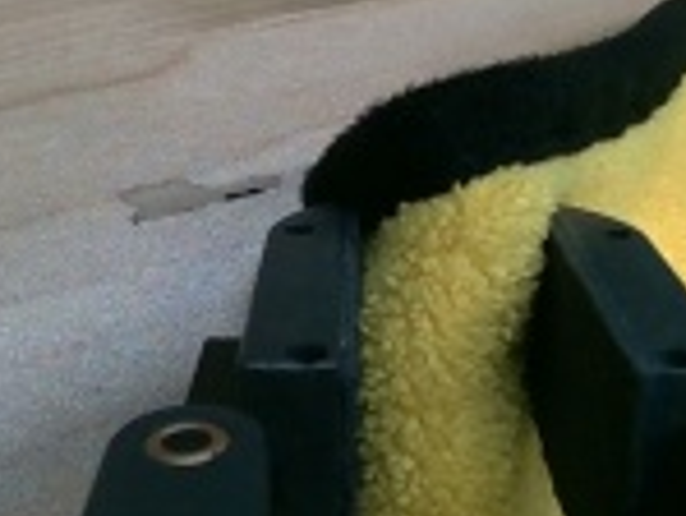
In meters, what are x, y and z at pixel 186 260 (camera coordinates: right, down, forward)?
(-0.018, 0.000, 0.115)

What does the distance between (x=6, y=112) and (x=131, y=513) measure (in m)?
0.067

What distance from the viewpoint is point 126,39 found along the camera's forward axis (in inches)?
5.00

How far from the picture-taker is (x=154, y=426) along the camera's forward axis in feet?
0.234

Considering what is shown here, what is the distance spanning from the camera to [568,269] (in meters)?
0.088

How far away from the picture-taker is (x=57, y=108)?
0.119m

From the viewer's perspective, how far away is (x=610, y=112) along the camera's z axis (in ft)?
0.365

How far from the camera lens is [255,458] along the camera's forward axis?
0.068 meters

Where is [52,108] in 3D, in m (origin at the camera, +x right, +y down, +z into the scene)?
(-0.034, -0.018, 0.118)

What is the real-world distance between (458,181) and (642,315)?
0.024 metres

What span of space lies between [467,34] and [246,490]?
0.101 m

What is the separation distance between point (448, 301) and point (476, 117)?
0.019 metres

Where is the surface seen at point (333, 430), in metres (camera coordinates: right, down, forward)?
(-0.001, 0.013, 0.075)

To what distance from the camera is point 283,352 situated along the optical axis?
0.075 metres

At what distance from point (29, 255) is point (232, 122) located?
32 mm

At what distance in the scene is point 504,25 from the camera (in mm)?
154

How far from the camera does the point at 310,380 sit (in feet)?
0.242
